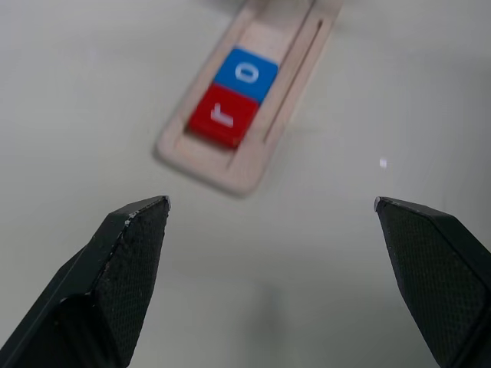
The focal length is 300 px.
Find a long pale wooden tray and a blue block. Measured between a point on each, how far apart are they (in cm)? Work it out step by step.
Long pale wooden tray: pixel (288, 34), depth: about 19.4 cm
Blue block: pixel (246, 73), depth: about 17.7 cm
Offset in the image plane: about 4.2 cm
Depth offset = 19.4 - 17.7 = 1.7 cm
Straight-line distance = sqrt(offset in the image plane^2 + depth offset^2) = sqrt(4.2^2 + 1.7^2) = 4.5 cm
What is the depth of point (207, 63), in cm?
18.1
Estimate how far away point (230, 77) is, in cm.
17.5
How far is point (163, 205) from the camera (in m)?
0.098
